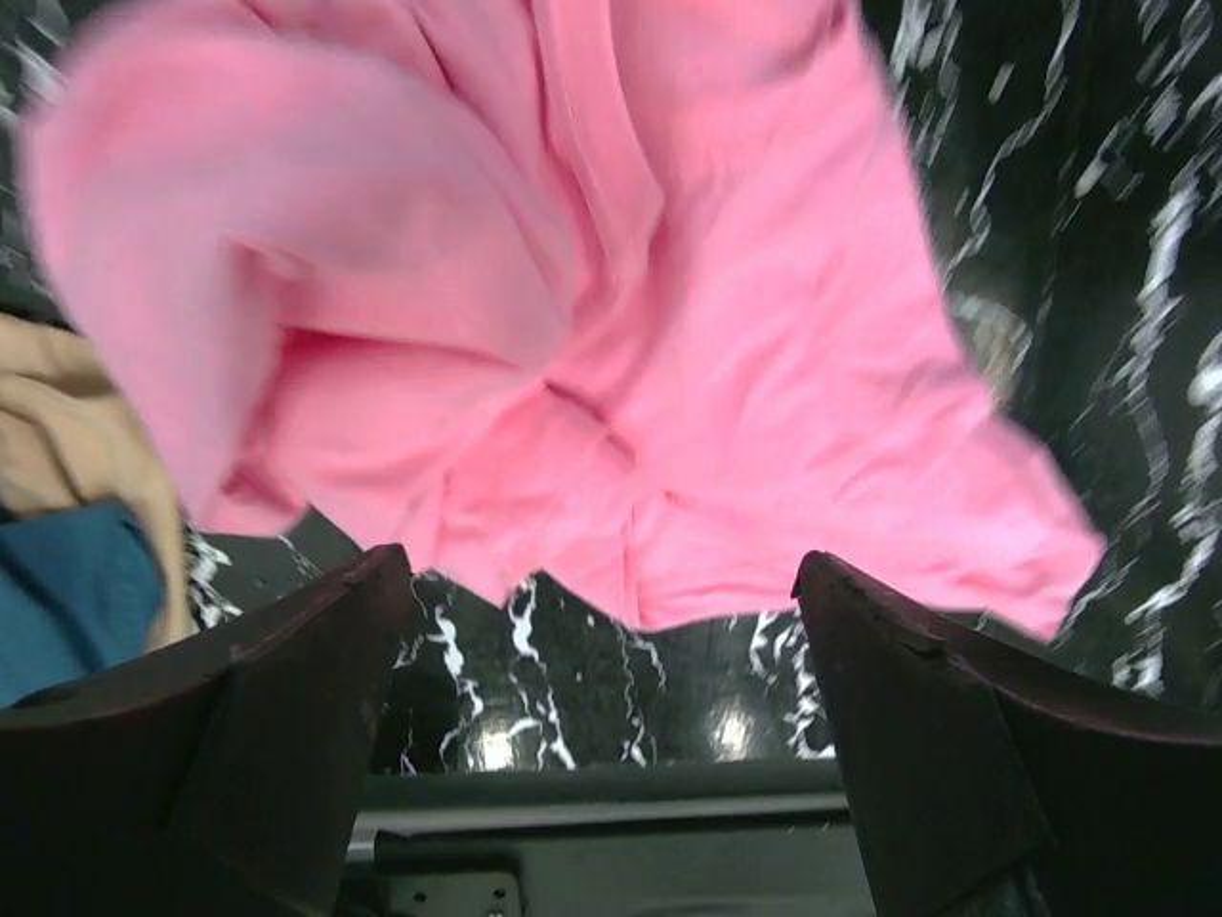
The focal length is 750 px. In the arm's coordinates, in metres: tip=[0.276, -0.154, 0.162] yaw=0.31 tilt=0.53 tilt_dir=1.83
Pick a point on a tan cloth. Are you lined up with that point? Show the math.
Tan cloth: at (73, 444)
Where the gripper would land: (597, 403)
Offset right in the picture ≈ -0.201 m
Offset up in the picture ≈ -0.021 m
Picture right, in the arm's axes = (cos(yaw), sin(yaw)) = (cos(0.31), sin(0.31)) = (0.952, 0.305)
Picture up, in the arm's axes = (-sin(yaw), cos(yaw)) = (-0.305, 0.952)
Move = offset right × picture right + offset up × picture up = -0.201 × (0.952, 0.305) + (-0.021) × (-0.305, 0.952) = (-0.185, -0.081) m
Target = tip + move = (0.276, -0.154) + (-0.185, -0.081) = (0.091, -0.235) m
Distance to move = √((-0.185)² + (-0.081)²) = 0.202 m
Lined up (within 0.02 m)? 0.202 ≥ 0.02, so no
